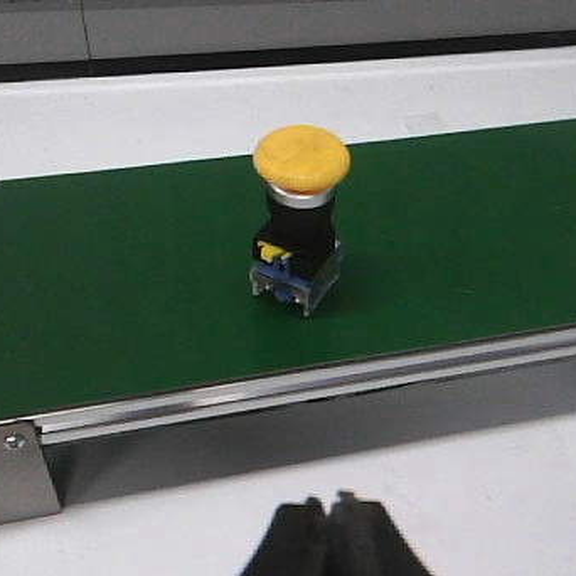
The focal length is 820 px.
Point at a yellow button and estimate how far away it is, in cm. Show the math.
Pixel: (302, 159)
Edges: (253, 159), (349, 159)
Size in pixels = 349 - 253 = 96 px
Physical size ~ 3.7 cm
Depth = focal length * physical size / size in pixels = 820 * 3.7 / 96 = 31.6 cm
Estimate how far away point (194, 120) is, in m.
0.577
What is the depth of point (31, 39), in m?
0.582
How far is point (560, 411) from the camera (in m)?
0.434
